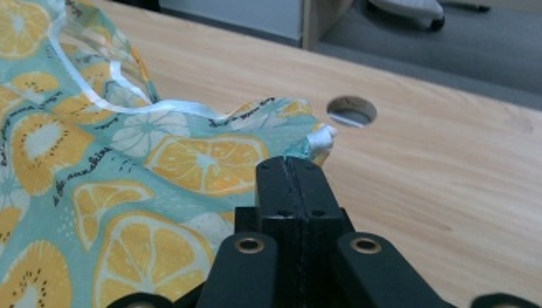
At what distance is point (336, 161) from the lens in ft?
1.040

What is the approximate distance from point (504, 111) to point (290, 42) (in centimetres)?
122.6

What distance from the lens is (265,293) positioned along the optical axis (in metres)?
0.057

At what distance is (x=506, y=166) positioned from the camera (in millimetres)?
311

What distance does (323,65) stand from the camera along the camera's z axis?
426 millimetres

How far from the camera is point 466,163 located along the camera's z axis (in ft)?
1.031

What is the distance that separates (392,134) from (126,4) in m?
1.439

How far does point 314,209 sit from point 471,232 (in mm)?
231

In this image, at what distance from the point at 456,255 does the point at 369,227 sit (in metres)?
0.060

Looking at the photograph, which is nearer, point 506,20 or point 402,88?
point 402,88

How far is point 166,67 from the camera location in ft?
1.413

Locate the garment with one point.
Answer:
[71, 171]

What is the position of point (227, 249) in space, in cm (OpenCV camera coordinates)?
(-0.9, 1.9, 7.0)

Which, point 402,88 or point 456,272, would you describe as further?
point 402,88

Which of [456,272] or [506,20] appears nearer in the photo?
[456,272]

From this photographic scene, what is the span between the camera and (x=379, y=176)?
30.4 centimetres

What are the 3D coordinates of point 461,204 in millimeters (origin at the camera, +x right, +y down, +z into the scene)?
(148, 39, 283)

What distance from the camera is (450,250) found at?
25.5 cm
